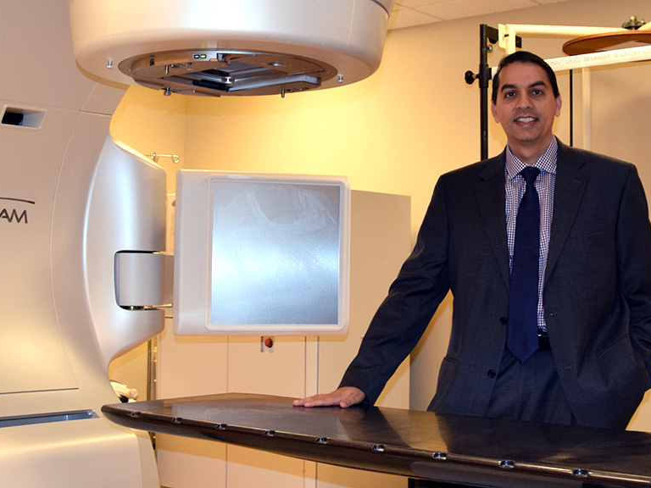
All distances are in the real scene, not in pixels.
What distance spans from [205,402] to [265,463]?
2562mm

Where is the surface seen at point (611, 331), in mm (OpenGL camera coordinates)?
(594, -182, -1819)

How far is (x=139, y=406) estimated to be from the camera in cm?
159

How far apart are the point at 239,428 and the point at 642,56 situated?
2.50 meters

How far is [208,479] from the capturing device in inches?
176

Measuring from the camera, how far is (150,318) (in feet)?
5.92

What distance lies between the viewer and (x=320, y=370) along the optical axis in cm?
414

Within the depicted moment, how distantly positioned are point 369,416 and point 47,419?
616 millimetres

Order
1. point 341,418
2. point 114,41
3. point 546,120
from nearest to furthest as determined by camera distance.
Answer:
point 114,41 → point 341,418 → point 546,120

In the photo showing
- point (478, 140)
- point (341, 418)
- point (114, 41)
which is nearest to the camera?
point (114, 41)

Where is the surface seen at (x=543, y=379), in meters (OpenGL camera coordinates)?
(0.44, -0.27, -1.76)

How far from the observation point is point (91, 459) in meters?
1.58

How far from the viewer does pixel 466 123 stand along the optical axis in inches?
191

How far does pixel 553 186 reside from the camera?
6.20 ft

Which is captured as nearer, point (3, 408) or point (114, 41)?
point (114, 41)

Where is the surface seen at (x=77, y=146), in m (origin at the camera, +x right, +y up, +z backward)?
(-0.48, 0.19, -1.68)

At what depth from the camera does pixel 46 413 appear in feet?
5.33

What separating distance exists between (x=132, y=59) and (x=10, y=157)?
15.8 inches

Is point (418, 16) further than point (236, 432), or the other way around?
point (418, 16)

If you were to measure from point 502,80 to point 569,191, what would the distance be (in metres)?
0.30

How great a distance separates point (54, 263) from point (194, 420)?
1.52 feet

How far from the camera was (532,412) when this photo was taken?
1.76 metres

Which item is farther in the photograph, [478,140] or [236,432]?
[478,140]
